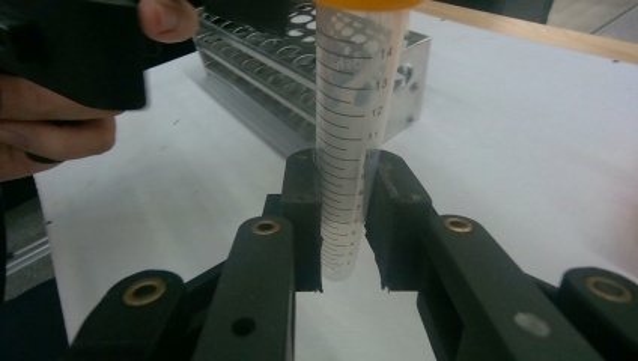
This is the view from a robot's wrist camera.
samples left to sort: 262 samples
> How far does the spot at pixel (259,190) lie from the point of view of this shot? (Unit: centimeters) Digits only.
25.1
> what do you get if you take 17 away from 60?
it's 43
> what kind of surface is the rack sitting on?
a white tabletop
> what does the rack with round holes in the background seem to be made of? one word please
metal
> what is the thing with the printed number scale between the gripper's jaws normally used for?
it's normally used for holding and measuring small amounts of liquid or samples.
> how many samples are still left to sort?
there are 262 samples left to sort.
